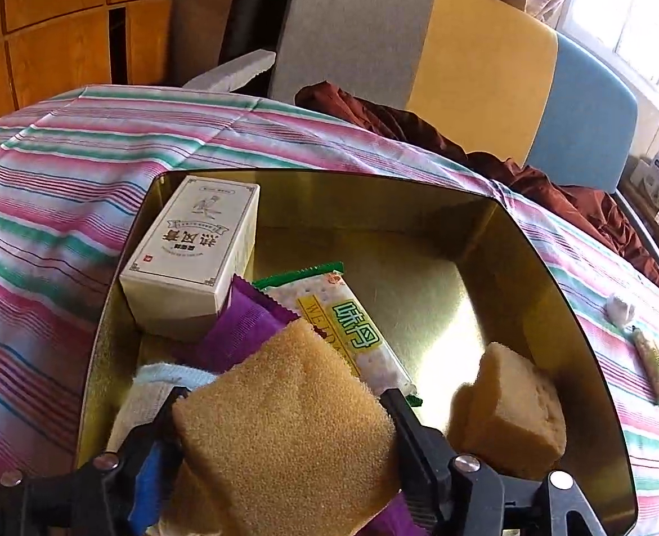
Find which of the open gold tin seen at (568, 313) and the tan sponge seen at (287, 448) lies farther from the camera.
The open gold tin
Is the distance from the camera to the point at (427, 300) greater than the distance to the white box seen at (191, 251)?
Yes
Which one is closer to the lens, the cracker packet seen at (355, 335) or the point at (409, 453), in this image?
The point at (409, 453)
